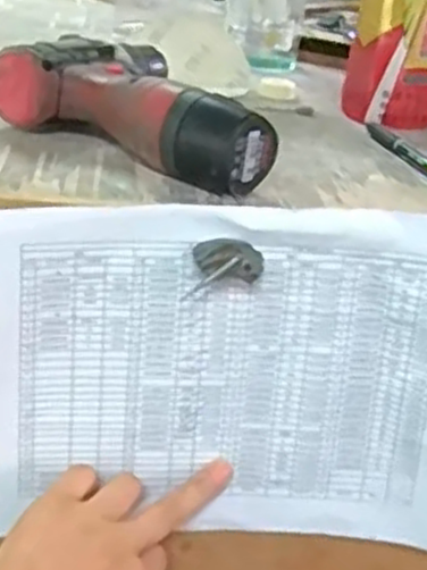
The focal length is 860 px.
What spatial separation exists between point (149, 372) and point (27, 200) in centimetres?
12.1

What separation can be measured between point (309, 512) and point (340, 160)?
22.6 centimetres

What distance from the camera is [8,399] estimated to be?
48.0cm

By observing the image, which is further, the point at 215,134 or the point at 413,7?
the point at 413,7

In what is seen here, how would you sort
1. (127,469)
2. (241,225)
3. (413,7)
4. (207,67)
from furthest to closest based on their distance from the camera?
(207,67) > (413,7) > (127,469) > (241,225)

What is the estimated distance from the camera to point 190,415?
504 mm

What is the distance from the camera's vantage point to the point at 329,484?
531mm

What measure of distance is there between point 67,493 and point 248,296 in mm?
147

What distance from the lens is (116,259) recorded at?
18.02 inches

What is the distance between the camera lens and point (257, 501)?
53.2 centimetres

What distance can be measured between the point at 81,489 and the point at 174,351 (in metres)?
0.092

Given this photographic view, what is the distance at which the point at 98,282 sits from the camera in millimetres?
461

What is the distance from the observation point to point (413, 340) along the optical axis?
0.491 metres

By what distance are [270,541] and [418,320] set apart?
175 millimetres

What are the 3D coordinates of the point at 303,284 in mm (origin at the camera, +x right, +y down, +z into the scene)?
(50, -1, 479)

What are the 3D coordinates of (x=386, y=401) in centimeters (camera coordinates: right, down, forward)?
(10.0, 6.7, 50.9)

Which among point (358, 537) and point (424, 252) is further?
point (358, 537)

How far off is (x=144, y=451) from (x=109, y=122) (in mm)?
196

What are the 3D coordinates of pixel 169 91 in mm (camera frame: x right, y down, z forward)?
(-25, -109, 476)

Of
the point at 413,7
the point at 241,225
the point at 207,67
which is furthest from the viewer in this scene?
the point at 207,67

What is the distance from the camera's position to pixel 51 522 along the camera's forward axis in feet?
1.510

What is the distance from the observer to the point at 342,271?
47.8cm

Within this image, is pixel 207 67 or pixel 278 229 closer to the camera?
pixel 278 229
